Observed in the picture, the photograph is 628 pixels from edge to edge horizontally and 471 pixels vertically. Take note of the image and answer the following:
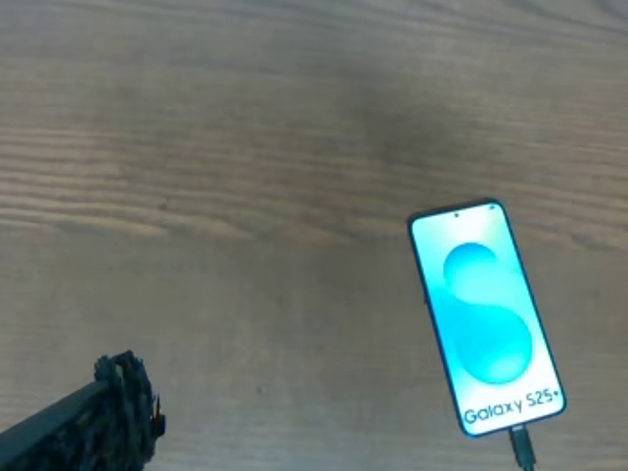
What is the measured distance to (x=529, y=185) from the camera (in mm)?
448

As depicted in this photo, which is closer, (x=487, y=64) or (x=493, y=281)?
(x=493, y=281)

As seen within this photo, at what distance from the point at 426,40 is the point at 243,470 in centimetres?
36.4

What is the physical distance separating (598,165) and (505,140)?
0.079m

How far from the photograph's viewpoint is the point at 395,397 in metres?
0.402

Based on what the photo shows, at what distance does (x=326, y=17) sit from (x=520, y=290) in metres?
0.286

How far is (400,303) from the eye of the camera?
42.2cm

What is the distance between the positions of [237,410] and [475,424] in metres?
0.157

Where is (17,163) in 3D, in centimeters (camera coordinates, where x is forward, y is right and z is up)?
(47.0, -21.7, 5.4)

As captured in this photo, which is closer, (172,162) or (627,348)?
(627,348)

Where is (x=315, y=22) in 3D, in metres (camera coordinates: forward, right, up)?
(0.506, 0.003, 0.185)

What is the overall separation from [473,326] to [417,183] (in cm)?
11.9

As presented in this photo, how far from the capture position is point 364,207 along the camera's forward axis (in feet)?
1.468

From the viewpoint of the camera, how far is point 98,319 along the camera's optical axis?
16.87 inches

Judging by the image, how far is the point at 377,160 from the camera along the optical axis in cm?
46.0

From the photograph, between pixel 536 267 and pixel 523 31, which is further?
pixel 523 31

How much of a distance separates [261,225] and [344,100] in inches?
4.93

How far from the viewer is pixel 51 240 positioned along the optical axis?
0.449 m

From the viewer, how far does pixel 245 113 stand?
478 millimetres

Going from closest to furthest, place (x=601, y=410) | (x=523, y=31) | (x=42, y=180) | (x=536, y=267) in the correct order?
(x=601, y=410), (x=536, y=267), (x=42, y=180), (x=523, y=31)

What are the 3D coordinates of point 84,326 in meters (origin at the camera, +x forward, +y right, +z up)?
(0.427, -0.152, -0.061)

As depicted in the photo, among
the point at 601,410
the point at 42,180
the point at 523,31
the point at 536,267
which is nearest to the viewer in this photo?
the point at 601,410

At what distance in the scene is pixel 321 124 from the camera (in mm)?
473
